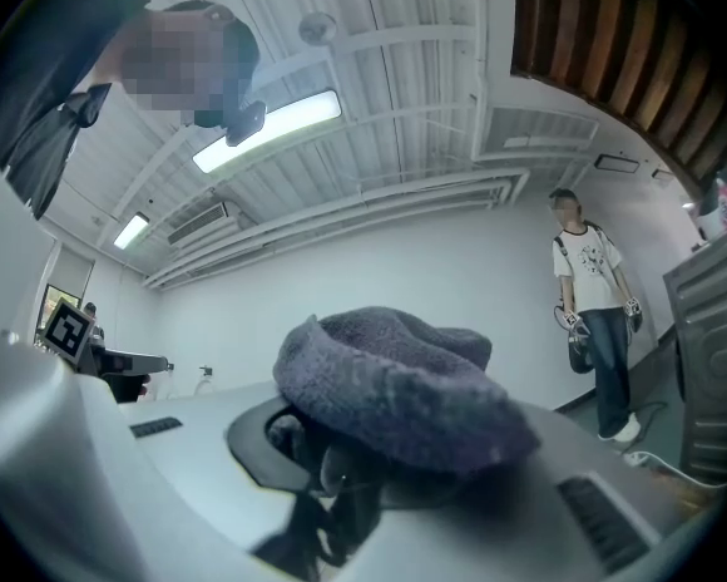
Q: Estimate the true distance between the point at x=339, y=205 and the point at x=346, y=245. (in meters)
A: 0.50 meters
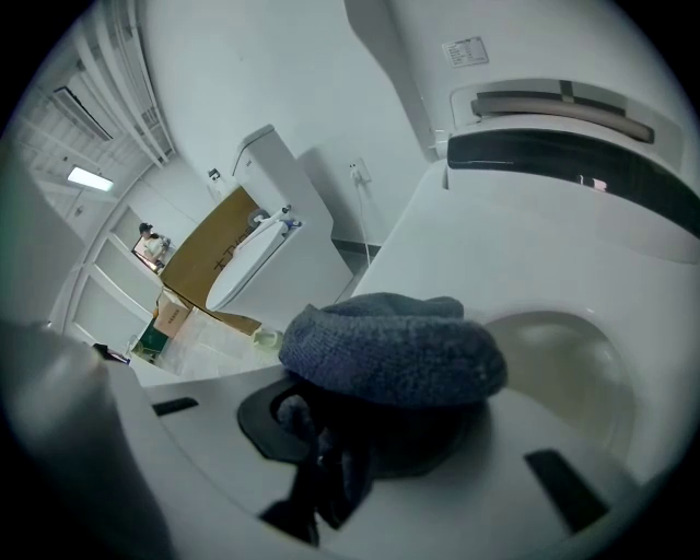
Q: Estimate the true distance between the point at x=303, y=242 and the point at x=325, y=266. (in meters)
A: 0.15 meters
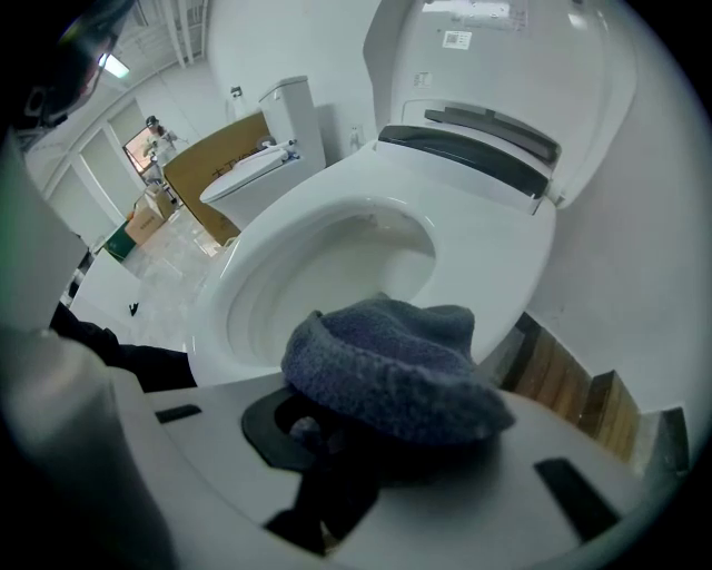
Q: Estimate the true distance between the point at x=286, y=167 and the point at x=285, y=141. (in meters)
A: 0.12 meters
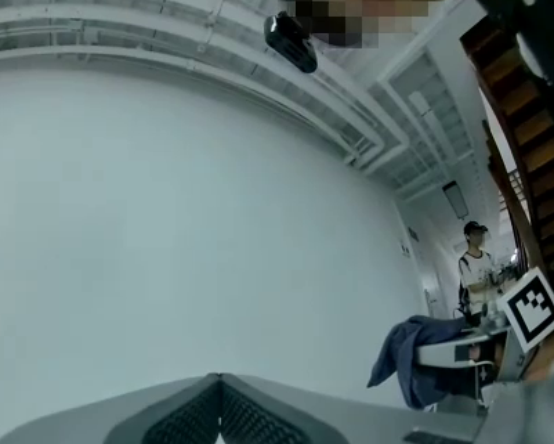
Q: Estimate the true distance between the point at x=100, y=336 and the point at x=300, y=169. (in meters)
A: 1.24 meters
